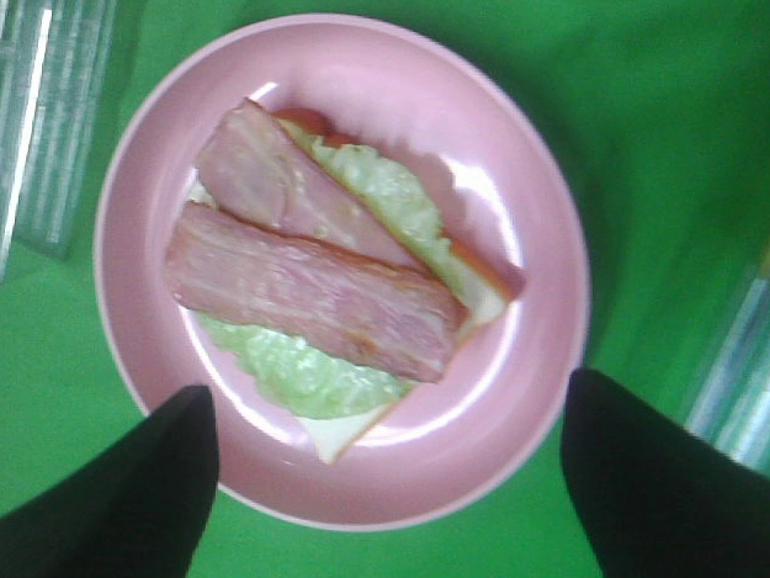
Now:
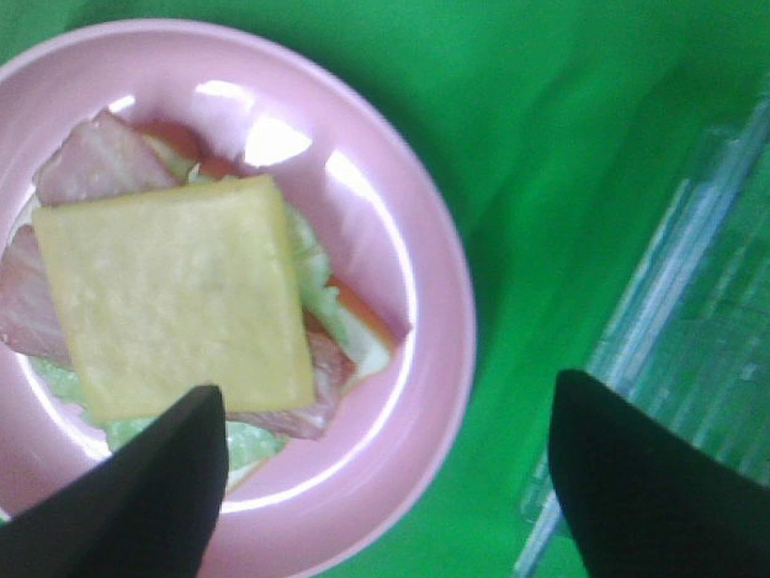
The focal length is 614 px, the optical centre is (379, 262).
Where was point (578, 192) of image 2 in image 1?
[700, 131]
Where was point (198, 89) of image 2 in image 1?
[321, 71]
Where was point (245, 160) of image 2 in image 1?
[367, 133]
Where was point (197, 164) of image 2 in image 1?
[320, 138]
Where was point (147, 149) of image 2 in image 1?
[280, 129]
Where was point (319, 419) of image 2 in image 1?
[437, 363]
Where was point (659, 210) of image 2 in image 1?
out of view
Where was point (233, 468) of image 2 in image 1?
[364, 412]
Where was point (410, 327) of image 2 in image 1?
[526, 278]
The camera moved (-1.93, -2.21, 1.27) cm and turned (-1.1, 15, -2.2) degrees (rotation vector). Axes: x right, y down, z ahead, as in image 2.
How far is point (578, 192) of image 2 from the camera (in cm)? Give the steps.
Same point in image 1: (700, 131)
Lens distortion: small
Corrected for the turn = (700, 131) rotated by (1.1, -15, 2.2) degrees = (521, 140)
Disparity in x = 521 − 578 = -57 px
Pixels from centre = 521 − 379 = 142 px
Depth = (focal length × move right − pixels from centre × move ahead) / disparity = (614 × (-1.93) − 142 × 1.27) / (-57) = (-1185.02 − 180.34) / (-57) = -1365.36 / (-57) = 24.0 cm
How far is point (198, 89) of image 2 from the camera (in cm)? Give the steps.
Same point in image 1: (321, 71)
Lens distortion: small
Corrected for the turn = (321, 71) rotated by (1.1, -15, 2.2) degrees = (158, 40)
Disparity in y = 40 − 89 = -49 px
Pixels from centre = 40 − 262 = -222 px
Depth = (focal length × move down − pixels from centre × move ahead) / disparity = (614 × (-2.21) − (-222) × 1.27) / (-49) = (-1356.94 − (-281.94)) / (-49) = -1075 / (-49) = 21.9 cm
